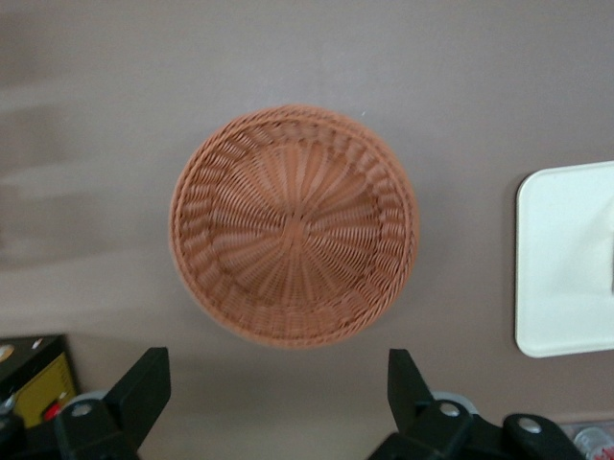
**Please tell me the depth of the tray as seen from the camera.
A. 1.006 m
B. 0.499 m**
B

**What's the depth to the whole basket?
A. 0.477 m
B. 1.642 m
C. 0.885 m**
A

**Can the hand, opened 0.1 m, get around the whole basket?
A. Yes
B. No**
B

